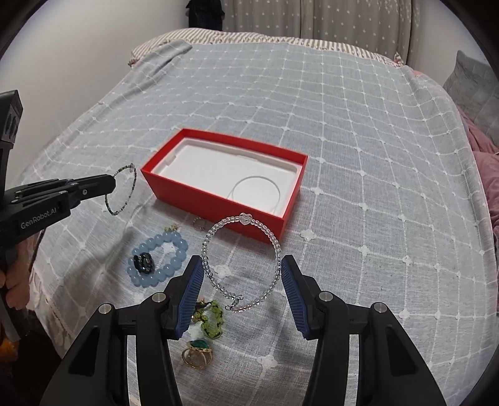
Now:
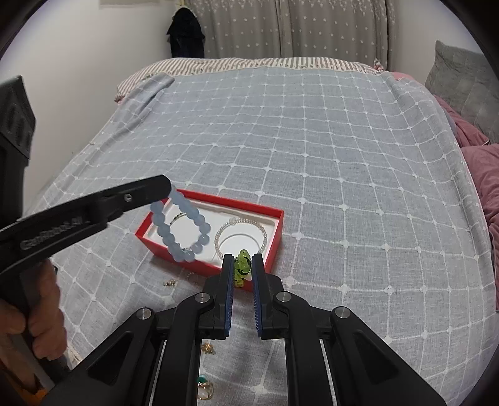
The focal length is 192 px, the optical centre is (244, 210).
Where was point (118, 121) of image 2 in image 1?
[130, 82]
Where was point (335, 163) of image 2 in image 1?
[353, 135]
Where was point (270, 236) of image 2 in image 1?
[291, 182]
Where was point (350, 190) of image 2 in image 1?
[367, 159]
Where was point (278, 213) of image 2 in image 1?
[301, 159]
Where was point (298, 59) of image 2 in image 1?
[319, 42]
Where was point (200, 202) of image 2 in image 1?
[217, 144]
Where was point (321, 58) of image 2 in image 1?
[342, 44]
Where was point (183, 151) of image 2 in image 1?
[198, 108]
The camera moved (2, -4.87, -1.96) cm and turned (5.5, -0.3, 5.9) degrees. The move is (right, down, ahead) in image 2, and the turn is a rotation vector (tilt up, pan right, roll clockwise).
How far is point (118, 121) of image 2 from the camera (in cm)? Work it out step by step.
Match in image 1: (130, 82)
Lens distortion: too large to triangulate
Depth by eye: about 70.3 cm
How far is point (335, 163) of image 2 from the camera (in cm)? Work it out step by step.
Match in image 1: (353, 135)
Lens distortion: too large to triangulate
Depth by eye: about 36.9 cm
